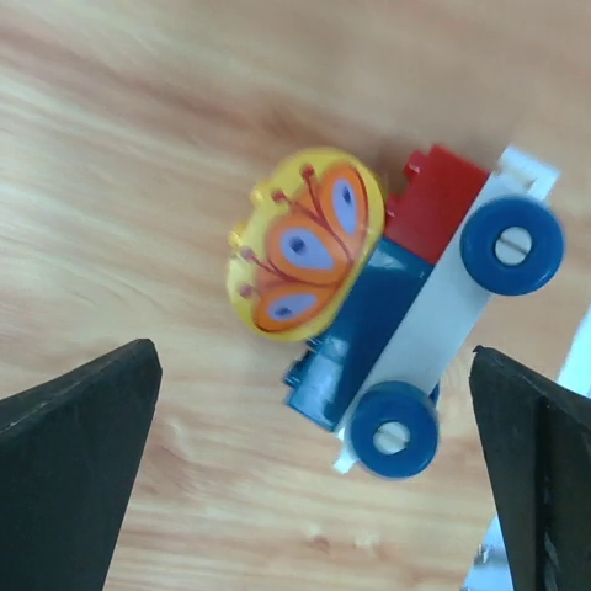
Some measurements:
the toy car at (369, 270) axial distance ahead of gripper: 3 centimeters
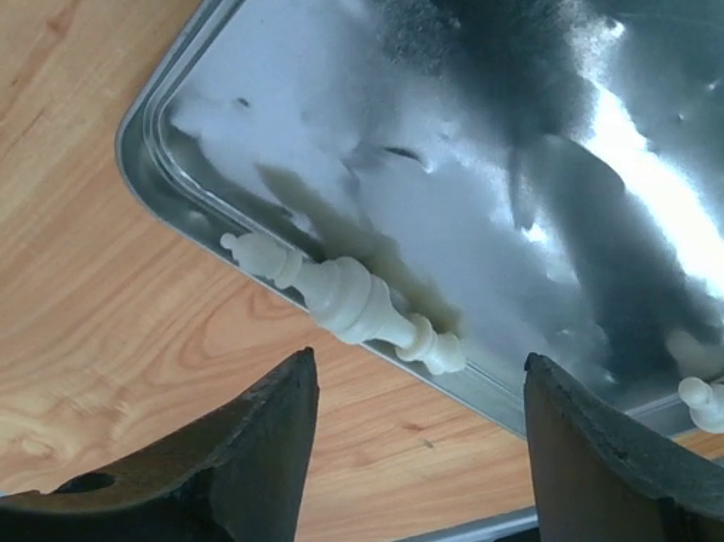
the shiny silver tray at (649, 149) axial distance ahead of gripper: 3 centimeters
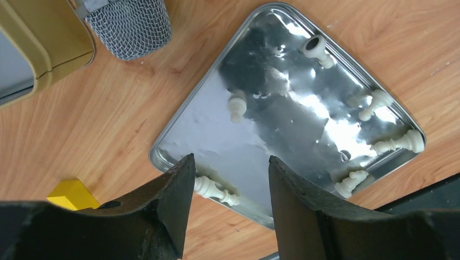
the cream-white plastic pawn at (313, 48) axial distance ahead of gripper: 6 centimeters
